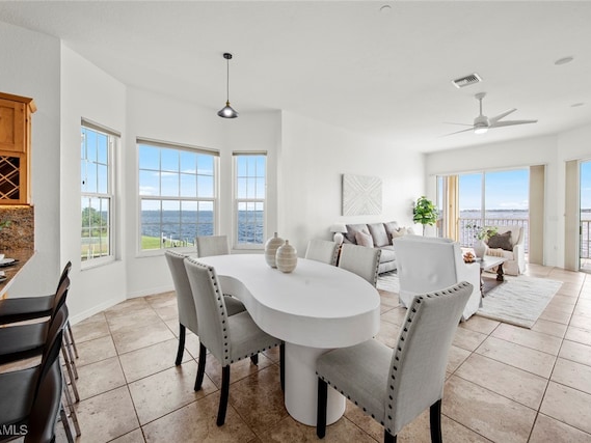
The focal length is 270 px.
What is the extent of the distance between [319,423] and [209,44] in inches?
128

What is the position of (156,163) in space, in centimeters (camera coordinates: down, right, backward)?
(-86, -207, -401)

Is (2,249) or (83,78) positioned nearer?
(2,249)

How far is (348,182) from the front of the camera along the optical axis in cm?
571

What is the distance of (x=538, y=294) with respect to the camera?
4076 millimetres

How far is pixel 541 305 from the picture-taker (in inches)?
143

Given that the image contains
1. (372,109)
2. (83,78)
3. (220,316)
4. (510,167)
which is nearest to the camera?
(220,316)

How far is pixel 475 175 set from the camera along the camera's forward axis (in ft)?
24.0

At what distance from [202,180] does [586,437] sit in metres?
4.67

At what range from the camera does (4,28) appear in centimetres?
241

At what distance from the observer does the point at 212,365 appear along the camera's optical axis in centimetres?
222

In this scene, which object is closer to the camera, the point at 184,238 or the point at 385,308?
the point at 385,308

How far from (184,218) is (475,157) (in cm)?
708

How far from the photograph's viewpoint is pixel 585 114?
15.6 feet

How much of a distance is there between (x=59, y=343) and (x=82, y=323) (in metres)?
2.73

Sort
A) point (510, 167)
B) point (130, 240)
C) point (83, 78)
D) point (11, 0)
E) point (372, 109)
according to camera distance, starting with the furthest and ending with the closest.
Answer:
point (510, 167)
point (372, 109)
point (130, 240)
point (83, 78)
point (11, 0)

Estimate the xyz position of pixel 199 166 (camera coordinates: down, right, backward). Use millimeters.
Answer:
(-896, -1566, -4417)

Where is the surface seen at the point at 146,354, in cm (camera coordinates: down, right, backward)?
(117, -131, -236)

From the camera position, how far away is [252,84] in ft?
11.7

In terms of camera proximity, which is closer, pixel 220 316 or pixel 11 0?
pixel 220 316

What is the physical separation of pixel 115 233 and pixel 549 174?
27.4ft

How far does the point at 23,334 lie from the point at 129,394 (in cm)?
77

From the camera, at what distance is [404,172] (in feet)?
23.9
